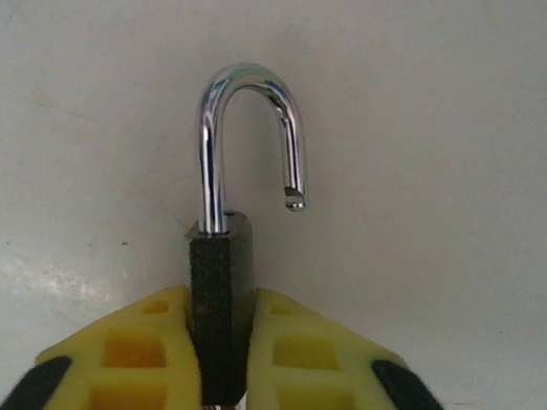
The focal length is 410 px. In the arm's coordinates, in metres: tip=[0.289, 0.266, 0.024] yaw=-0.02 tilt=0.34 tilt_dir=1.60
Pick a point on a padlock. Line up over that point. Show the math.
Padlock: at (221, 297)
Going straight down, the gripper lands at: (221, 314)
Error right in the image ≈ 0.000 m
Error up in the image ≈ 0.013 m
Image right, in the arm's axes = (cos(yaw), sin(yaw)) = (cos(-0.02), sin(-0.02)) = (1.000, -0.020)
Image up, in the arm's axes = (-sin(yaw), cos(yaw)) = (0.020, 1.000)
Move = error right × image right + error up × image up = 0.000 × (1.000, -0.020) + 0.013 × (0.020, 1.000) = (0.000, 0.013) m
Goal = tip + move = (0.289, 0.266) + (0.000, 0.013) = (0.289, 0.279) m
Distance to move = √(0.000² + 0.013²) = 0.013 m
Already lined up (within 0.02 m)? 0.013 < 0.02, so yes
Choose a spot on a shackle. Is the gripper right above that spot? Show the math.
Shackle: at (245, 76)
Going straight down, the gripper lands at: (221, 314)
Error right in the image ≈ 0.004 m
Error up in the image ≈ 0.053 m
Image right, in the arm's axes = (cos(yaw), sin(yaw)) = (cos(-0.02), sin(-0.02)) = (1.000, -0.020)
Image up, in the arm's axes = (-sin(yaw), cos(yaw)) = (0.020, 1.000)
Move = error right × image right + error up × image up = 0.004 × (1.000, -0.020) + 0.053 × (0.020, 1.000) = (0.005, 0.053) m
Goal = tip + move = (0.289, 0.266) + (0.005, 0.053) = (0.294, 0.319) m
Distance to move = √(0.005² + 0.053²) = 0.053 m
Lined up (within 0.02 m)? 0.053 ≥ 0.02, so no
